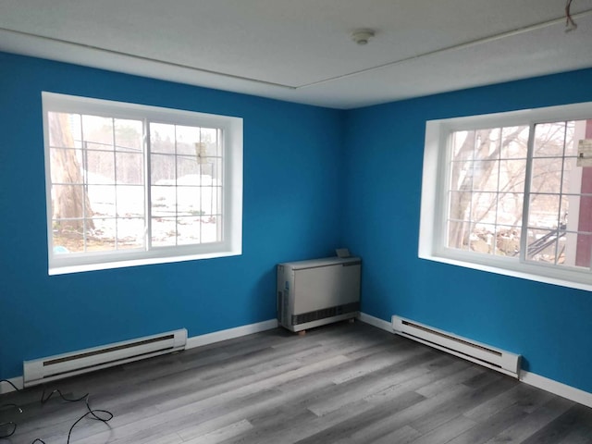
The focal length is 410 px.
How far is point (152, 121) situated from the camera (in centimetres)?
363

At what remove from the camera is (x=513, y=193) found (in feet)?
11.6

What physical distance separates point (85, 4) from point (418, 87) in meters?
2.60

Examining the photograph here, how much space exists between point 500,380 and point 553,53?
96.1 inches

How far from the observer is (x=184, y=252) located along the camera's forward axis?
3926mm

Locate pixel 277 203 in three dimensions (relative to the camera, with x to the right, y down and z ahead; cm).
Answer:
(-19, -20, 431)

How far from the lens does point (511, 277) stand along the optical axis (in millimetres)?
3346

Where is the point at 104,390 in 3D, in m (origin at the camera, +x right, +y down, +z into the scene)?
(-1.41, 1.24, 3.02)

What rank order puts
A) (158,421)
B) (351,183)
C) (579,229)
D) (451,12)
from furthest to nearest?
(351,183) → (579,229) → (158,421) → (451,12)

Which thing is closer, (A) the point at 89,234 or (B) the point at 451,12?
(B) the point at 451,12

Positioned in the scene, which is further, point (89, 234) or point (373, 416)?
point (89, 234)

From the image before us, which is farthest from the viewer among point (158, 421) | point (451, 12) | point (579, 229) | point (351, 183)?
point (351, 183)

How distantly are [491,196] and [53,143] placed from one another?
3711mm

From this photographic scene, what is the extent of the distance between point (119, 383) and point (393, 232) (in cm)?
286

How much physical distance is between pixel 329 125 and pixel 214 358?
108 inches

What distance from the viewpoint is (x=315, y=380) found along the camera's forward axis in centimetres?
326

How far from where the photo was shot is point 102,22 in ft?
7.20

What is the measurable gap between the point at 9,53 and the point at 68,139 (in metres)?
0.69

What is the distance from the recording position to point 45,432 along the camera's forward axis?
99.0 inches

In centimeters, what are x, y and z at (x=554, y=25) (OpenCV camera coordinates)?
(131, -100, 209)

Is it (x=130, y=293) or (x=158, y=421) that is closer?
(x=158, y=421)

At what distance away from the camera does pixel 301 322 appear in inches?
165

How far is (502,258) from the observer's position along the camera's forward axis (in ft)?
11.9
